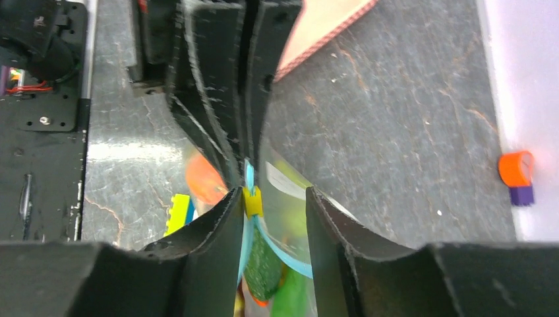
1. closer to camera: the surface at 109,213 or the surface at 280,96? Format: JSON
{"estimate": "surface at 109,213"}
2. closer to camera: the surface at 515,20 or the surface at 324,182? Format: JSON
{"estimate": "surface at 324,182"}
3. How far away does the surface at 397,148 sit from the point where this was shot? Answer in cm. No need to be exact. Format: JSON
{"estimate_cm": 49}
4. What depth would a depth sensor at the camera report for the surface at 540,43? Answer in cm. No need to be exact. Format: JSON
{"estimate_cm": 50}
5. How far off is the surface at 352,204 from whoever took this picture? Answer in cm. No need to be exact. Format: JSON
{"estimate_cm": 46}
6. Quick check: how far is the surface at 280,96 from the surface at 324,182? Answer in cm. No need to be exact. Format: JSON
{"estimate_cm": 16}
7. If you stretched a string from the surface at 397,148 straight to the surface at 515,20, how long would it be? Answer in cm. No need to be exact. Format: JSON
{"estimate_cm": 35}
